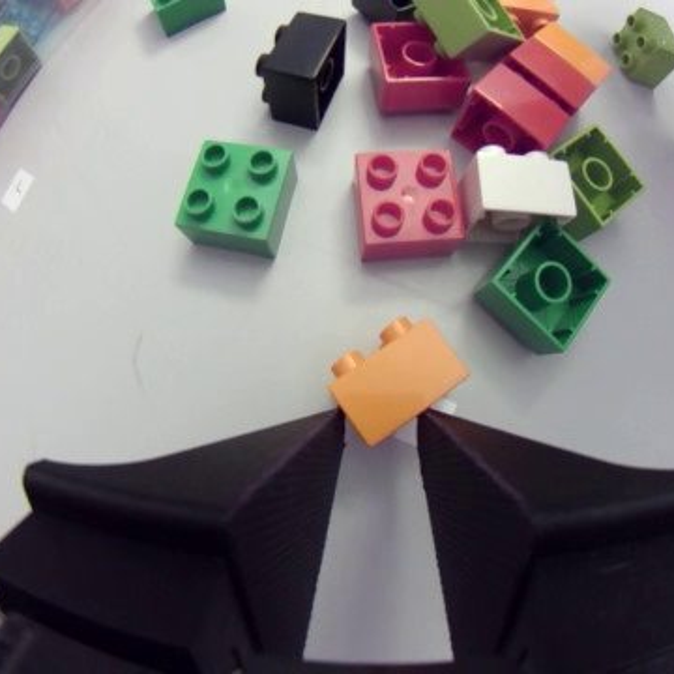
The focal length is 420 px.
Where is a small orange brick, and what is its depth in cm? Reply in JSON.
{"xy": [397, 384], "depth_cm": 10.1}
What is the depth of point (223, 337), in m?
0.133
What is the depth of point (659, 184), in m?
0.162
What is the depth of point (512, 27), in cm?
13.2
